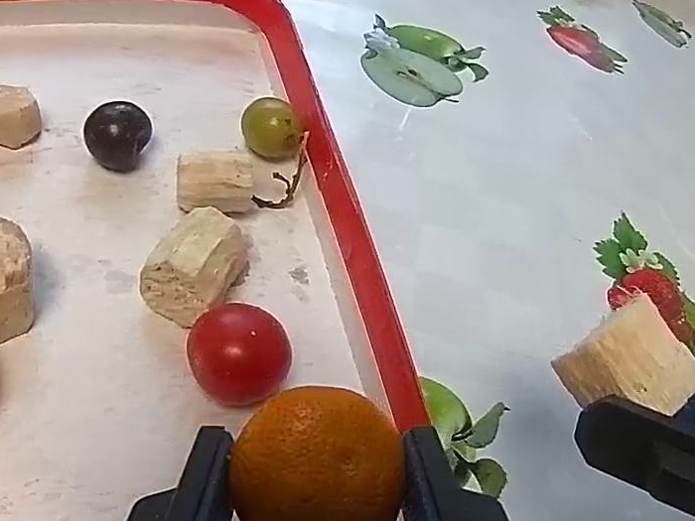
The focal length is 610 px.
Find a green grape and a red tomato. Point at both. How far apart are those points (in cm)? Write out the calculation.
Green grape: pixel (271, 128), depth ≈ 25.1 cm
Red tomato: pixel (238, 353), depth ≈ 17.9 cm
Difference in the image plane ≈ 8.6 cm
Depth difference = 25.1 - 17.9 = 7.2 cm
Distance = √(difference in the image plane² + depth difference²) = √(8.6² + 7.2²) = 11.2 cm
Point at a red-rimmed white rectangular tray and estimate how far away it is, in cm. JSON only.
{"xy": [346, 193], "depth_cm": 23.0}
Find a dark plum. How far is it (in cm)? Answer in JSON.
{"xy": [117, 135], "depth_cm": 22.7}
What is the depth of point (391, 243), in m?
0.26
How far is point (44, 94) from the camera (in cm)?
25.4
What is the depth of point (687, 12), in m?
0.57
